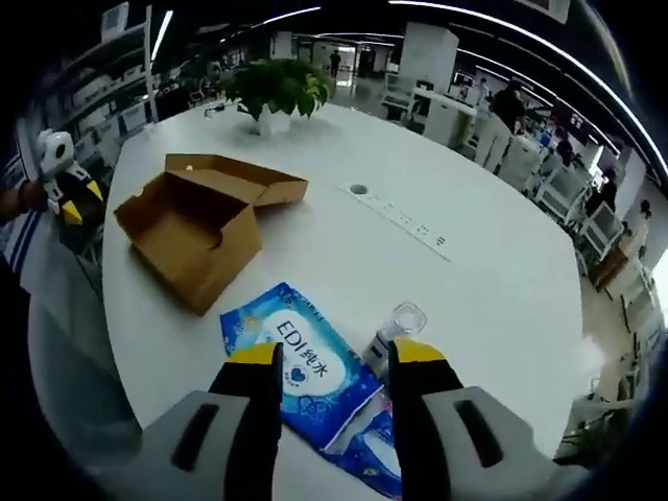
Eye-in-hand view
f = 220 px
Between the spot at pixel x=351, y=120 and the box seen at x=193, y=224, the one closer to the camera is the box seen at x=193, y=224.
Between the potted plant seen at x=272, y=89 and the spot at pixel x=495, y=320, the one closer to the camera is the spot at pixel x=495, y=320.
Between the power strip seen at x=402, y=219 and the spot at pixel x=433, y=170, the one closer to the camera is the power strip seen at x=402, y=219.
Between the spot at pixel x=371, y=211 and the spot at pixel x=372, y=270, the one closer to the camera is the spot at pixel x=372, y=270.
